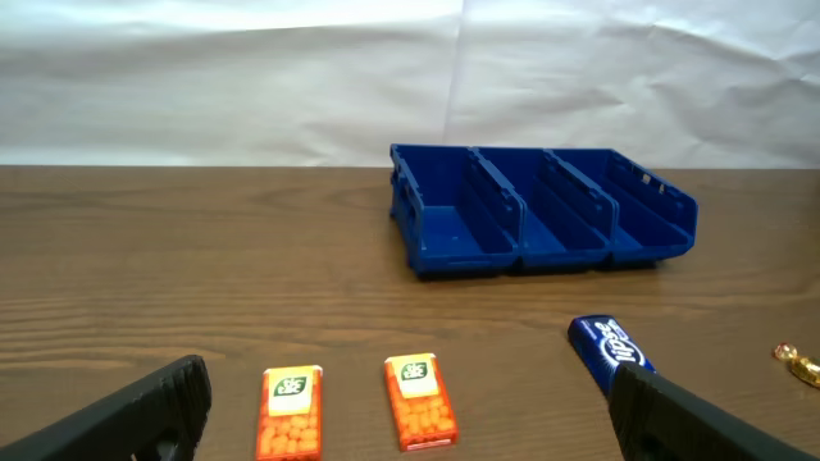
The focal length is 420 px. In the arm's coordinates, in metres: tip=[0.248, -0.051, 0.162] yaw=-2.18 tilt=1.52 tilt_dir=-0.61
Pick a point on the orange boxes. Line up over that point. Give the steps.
Orange boxes: at (294, 414)
Spot straight below the gripper: below the image
Gap right in the image ≈ -0.058 m
Gap up in the image ≈ 0.095 m
Image right, in the arm's axes = (cos(yaw), sin(yaw)) = (cos(-2.18), sin(-2.18)) = (-0.572, -0.820)
Image up, in the arm's axes = (-sin(yaw), cos(yaw)) = (0.820, -0.572)
Move = gap right · image right + gap up · image up = -0.058 · (-0.572, -0.820) + 0.095 · (0.820, -0.572) = (0.111, -0.007) m
Target = tip + move = (0.248, -0.051) + (0.111, -0.007) = (0.359, -0.058) m
Distance to move = √(0.111² + (-0.007)²) = 0.111 m
Lined up already (within 0.02 m)? 0.111 ≥ 0.02, so no
